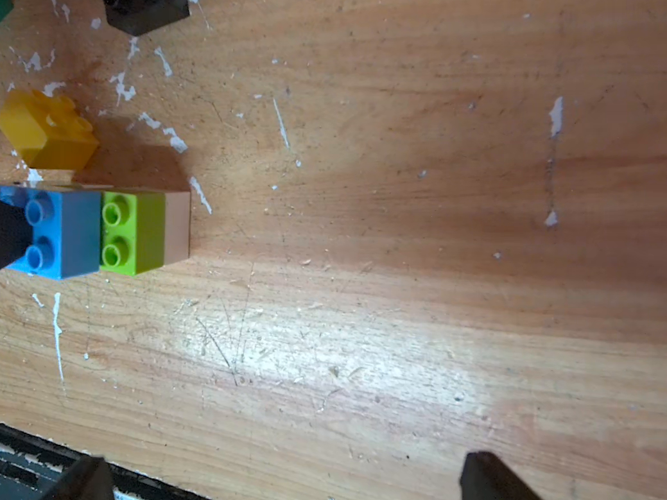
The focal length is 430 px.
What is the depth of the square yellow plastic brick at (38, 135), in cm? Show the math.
Physical size ≈ 3.5 cm
Edge pixels: (18, 152), (74, 107)
Size in the image = √((74 − 18)² + (152 − 107)²) = 72 px
Depth = focal length × physical size ÷ size in the image = 430 × 3.5 ÷ 72 = 20.9 cm
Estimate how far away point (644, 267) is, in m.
0.147
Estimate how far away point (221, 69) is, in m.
0.199
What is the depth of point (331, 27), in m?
0.178
